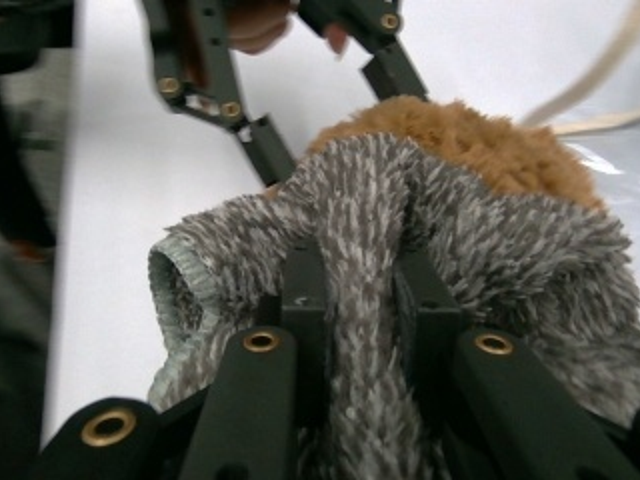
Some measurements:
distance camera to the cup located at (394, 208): can't see any cup
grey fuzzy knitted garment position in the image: (503, 249)
